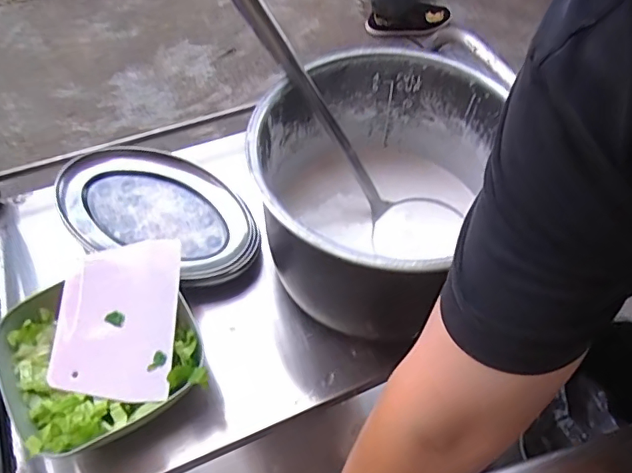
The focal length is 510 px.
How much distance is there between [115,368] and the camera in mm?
398

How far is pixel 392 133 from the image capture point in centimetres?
53.5

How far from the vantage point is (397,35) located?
1.618 metres

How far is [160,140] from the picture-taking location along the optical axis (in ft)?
1.875

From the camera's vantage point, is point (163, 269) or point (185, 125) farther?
point (185, 125)

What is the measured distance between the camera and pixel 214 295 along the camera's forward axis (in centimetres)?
48.0

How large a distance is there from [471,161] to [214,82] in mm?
1072

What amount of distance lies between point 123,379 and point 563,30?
14.45 inches

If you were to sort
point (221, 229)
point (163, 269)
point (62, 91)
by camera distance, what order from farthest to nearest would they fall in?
point (62, 91) → point (221, 229) → point (163, 269)

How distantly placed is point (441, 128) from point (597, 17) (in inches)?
12.46

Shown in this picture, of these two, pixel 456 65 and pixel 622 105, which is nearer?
pixel 622 105

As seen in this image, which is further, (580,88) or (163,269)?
(163,269)

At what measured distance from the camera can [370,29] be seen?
1548 mm

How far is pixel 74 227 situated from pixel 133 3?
139.6 centimetres

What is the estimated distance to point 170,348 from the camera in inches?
15.91

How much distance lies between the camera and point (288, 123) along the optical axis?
1.526ft

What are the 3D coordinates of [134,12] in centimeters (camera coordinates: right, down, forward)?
(-58.9, -72.8, 165.4)

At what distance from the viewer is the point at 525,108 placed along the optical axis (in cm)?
22.4

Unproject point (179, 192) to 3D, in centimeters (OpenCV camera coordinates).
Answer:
(-14.2, -4.6, 53.2)

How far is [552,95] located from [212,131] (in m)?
0.454

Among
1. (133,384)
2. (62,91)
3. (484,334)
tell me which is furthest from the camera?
(62,91)

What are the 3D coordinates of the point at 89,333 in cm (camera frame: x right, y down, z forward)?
(-18.0, 7.8, 40.9)

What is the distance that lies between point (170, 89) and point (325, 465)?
108.0 cm
